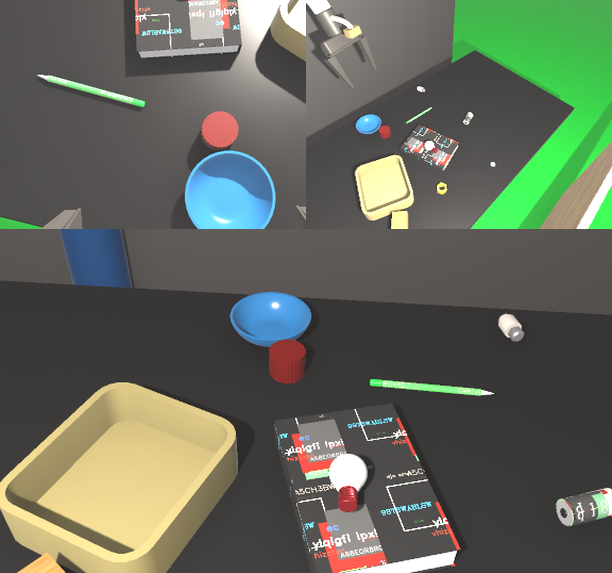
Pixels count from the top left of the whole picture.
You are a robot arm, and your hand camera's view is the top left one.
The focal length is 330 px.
Along the camera's viewing axis, the pen at (93,91) is 416 mm out.
From the viewpoint of this photo, the cap at (219,130) is 364 mm away.
The camera is separated from pixel (75,2) by 453 mm.
The distance between the lens and pixel (7,45) is 451 mm.
